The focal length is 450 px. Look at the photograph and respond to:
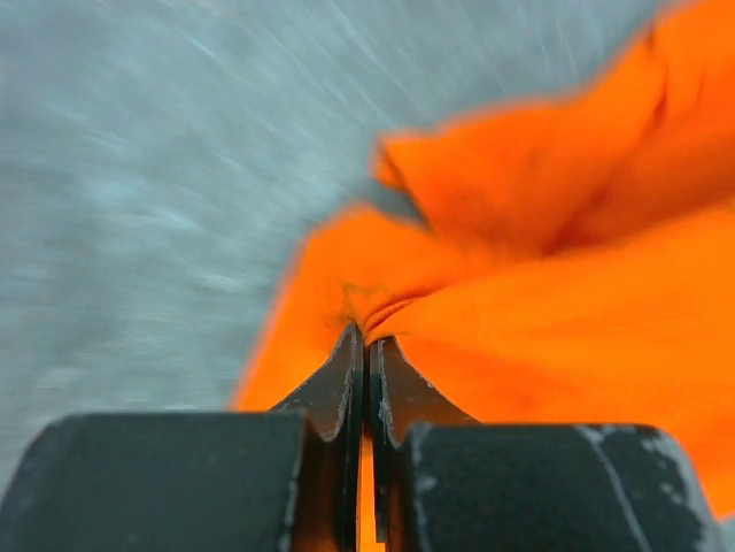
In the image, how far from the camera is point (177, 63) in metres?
0.273

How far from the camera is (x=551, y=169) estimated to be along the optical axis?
0.760 ft

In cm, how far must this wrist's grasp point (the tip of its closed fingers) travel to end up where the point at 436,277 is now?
9.5

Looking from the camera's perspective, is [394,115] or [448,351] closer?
[448,351]

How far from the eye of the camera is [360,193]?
10.01 inches

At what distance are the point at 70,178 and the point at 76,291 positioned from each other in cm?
7.0

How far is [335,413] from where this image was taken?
76 mm

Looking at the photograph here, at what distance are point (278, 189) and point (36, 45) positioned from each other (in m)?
0.190

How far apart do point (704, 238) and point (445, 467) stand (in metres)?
0.221

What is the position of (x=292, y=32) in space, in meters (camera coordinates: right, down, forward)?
(-0.048, -0.145, 0.265)

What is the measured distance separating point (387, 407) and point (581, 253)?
17.5cm

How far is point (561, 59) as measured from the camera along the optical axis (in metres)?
0.245

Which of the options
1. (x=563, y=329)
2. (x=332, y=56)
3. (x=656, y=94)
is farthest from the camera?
(x=332, y=56)

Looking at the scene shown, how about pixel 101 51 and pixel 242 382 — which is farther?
pixel 101 51

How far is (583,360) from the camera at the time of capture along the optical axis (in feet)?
0.675

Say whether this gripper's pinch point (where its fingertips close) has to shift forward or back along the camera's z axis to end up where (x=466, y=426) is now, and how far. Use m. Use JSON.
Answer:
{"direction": "back", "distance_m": 0.116}

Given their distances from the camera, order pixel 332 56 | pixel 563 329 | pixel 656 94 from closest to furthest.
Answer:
pixel 563 329 → pixel 656 94 → pixel 332 56

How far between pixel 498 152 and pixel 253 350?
0.570 feet

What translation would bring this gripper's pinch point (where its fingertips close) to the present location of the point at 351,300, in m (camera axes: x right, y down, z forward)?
(-0.010, -0.006, 0.091)

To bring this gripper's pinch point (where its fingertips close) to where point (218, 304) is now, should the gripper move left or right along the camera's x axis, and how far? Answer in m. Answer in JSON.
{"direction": "left", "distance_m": 0.088}

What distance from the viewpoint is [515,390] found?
0.699ft

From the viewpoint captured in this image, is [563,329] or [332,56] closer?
[563,329]

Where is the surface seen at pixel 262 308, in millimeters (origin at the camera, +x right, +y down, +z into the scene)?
(-64, 18, 257)

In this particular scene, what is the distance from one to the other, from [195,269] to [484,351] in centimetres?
17.0

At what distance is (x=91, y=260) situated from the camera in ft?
0.893

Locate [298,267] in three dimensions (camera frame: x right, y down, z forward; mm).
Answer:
(-43, -6, 253)

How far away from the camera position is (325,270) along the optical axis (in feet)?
0.805
